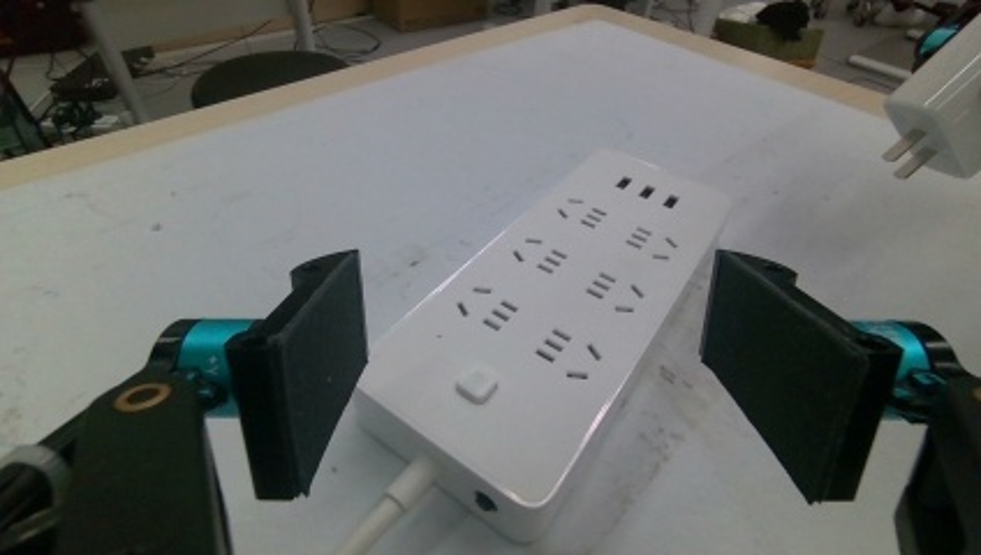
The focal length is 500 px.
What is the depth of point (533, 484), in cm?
15.6
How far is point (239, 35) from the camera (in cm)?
213.8
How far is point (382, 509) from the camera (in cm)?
16.1
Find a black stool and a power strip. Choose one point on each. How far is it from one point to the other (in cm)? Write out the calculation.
Black stool: at (260, 72), depth ~ 97.3 cm
Power strip: at (496, 385), depth ~ 18.0 cm
Gap across the image ~ 62.9 cm
Depth gap = 97.3 - 18.0 = 79.3 cm
Straight-line distance = sqrt(gap across the image**2 + depth gap**2) = sqrt(62.9**2 + 79.3**2) = 101.2 cm
